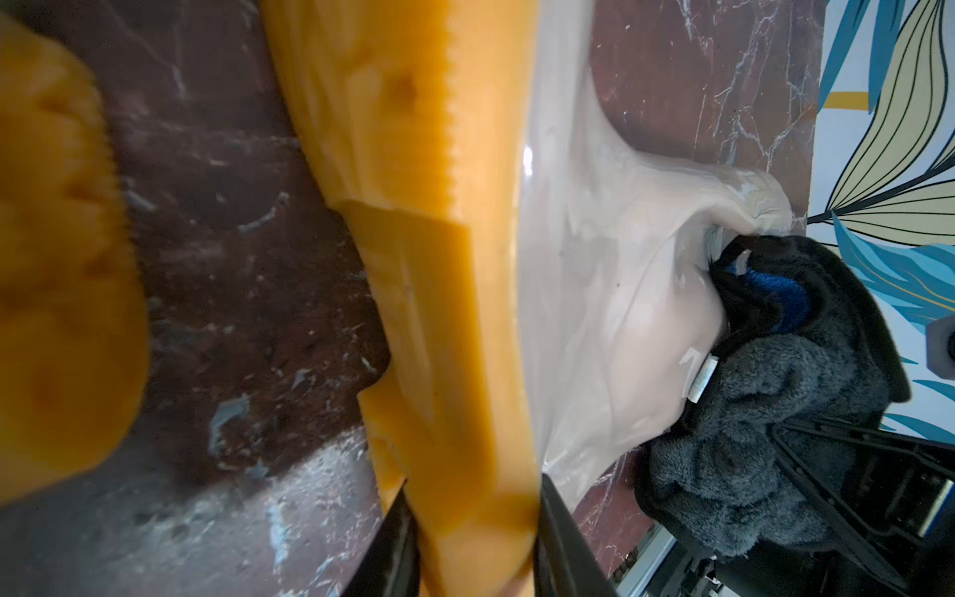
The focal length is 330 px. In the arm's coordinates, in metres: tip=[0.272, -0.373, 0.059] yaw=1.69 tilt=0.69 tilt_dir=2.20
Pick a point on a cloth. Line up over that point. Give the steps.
Cloth: at (807, 355)
Going straight down, the gripper lands at: (475, 486)
Offset right in the image ≈ 0.183 m
Offset up in the image ≈ 0.011 m
Image right, in the arm's axes = (cos(yaw), sin(yaw)) = (cos(1.69), sin(1.69)) = (-0.119, 0.993)
Image up, in the arm's axes = (-sin(yaw), cos(yaw)) = (-0.993, -0.119)
Move = offset right × image right + offset up × image up = 0.183 × (-0.119, 0.993) + 0.011 × (-0.993, -0.119) = (-0.033, 0.180) m
Target = tip + move = (0.272, -0.373) + (-0.033, 0.180) = (0.239, -0.193) m
Distance to move = √((-0.033)² + 0.180²) = 0.183 m
Already lined up (within 0.02 m)? 0.183 ≥ 0.02, so no
